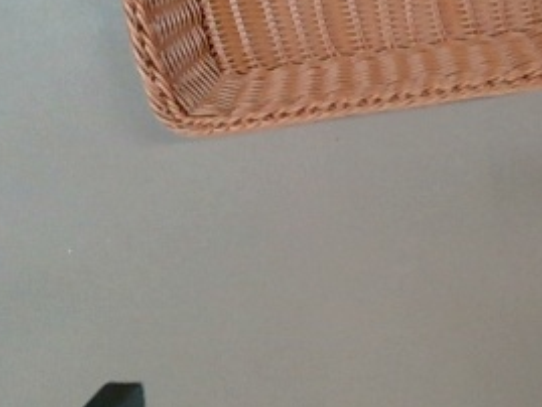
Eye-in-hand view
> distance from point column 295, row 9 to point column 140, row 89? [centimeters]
A string stretched from point column 295, row 9 to point column 140, row 89 would measure 13.9 cm.
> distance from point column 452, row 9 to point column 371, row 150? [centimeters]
A string stretched from point column 452, row 9 to point column 371, row 150 would measure 12.6 cm.
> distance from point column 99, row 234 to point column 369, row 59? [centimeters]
A string stretched from point column 99, row 234 to point column 369, row 59 would measure 26.3 cm.
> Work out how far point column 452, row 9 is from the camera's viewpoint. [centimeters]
The estimated depth of point column 452, row 9 from the camera is 56.4 cm.
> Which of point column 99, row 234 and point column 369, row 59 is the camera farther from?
In this photo, of point column 99, row 234 and point column 369, row 59, the more distant one is point column 99, row 234.
